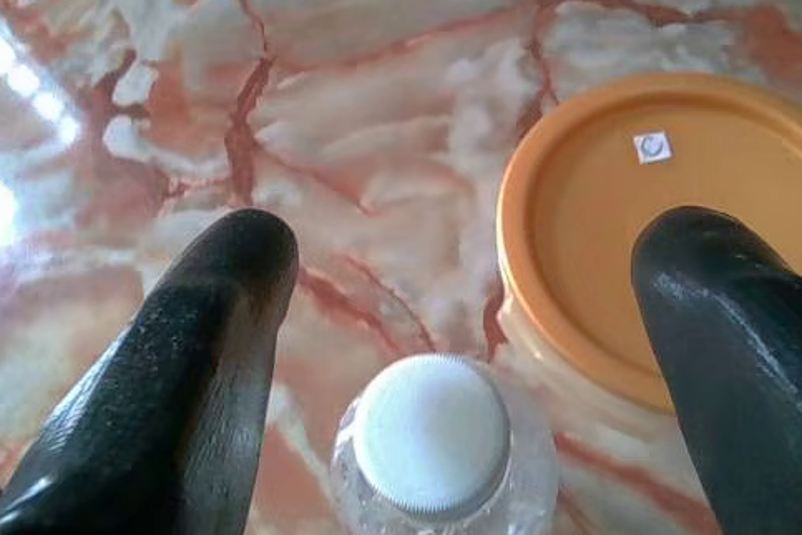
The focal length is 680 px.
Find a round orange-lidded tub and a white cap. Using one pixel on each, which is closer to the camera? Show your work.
Round orange-lidded tub: at (648, 143), depth ~ 24.7 cm
White cap: at (430, 437), depth ~ 12.3 cm
Compare the depths: 12.3 < 24.7
Answer: white cap
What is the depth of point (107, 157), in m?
0.339
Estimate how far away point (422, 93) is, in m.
0.337
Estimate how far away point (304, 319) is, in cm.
28.4
